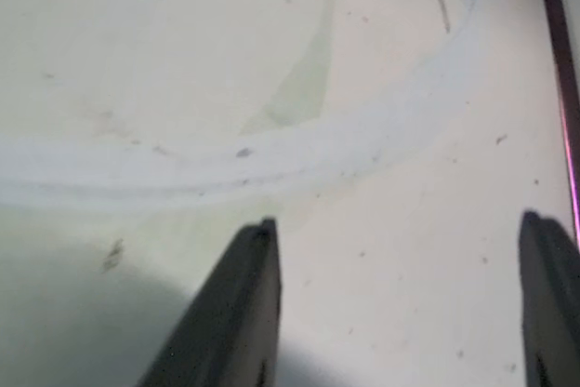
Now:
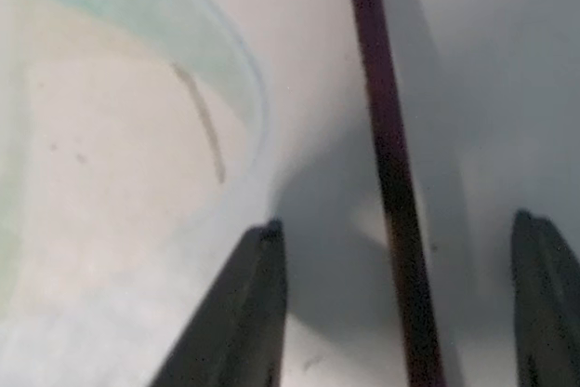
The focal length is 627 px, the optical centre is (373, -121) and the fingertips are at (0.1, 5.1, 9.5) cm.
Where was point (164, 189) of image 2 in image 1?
[414, 37]
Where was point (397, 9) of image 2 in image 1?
out of view
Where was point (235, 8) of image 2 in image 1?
out of view
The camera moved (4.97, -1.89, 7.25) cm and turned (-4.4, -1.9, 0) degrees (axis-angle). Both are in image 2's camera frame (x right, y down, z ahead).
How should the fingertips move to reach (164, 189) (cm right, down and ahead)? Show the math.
Same point in image 1: (414, 37)
Lens distortion: small
Corrected for the turn = (414, 37) rotated by (4.4, 1.9, 0) degrees = (434, -13)
Shift in x = 434 - 164 = 270 px
Pixels from centre = 434 - 373 = 61 px
Depth = (focal length × move right - pixels from centre × move ahead) / shift = (627 × 4.97 - 61 × 7.25) / 270 = (3116.19 - 442.25) / 270 = 2673.94 / 270 = 9.9 cm
Right of the camera ≈ -3.3 cm
Down from the camera ≈ 4.6 cm
From the fingertips = (right, down, depth) - fingertips = (-3.3, 4.6, 9.9) - (0.1, 5.1, 9.5) = (-3.4, -0.5, 0.4) cm
Between the fingers? maybe
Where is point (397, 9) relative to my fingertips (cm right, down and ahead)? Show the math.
Same point in image 1: out of view, so can't triangulate
Depth by eye ≈ 9.8 cm
Right of the camera = (x - centre x) × depth / focal length = (397 - 373) × 9.8 / 627 = 0.4 cm
Down from the camera = (y - centre y) × depth / focal length = (9 - (-121)) × 9.8 / 627 = 2.0 cm
From the fingertips = (right, down, depth) - fingertips = (0.4, 2.0, 9.8) - (0.1, 5.1, 9.5) = (0.3, -3.1, 0.3) cm
Between the fingers? no
